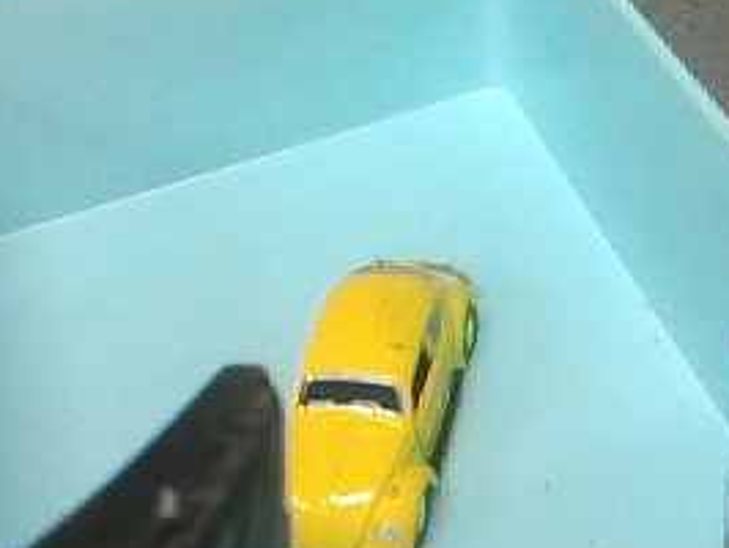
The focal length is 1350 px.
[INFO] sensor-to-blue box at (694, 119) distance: 35 cm
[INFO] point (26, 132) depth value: 46 cm
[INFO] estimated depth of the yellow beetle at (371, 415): 37 cm
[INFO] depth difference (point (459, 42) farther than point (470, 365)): 6 cm
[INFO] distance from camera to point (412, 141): 49 cm
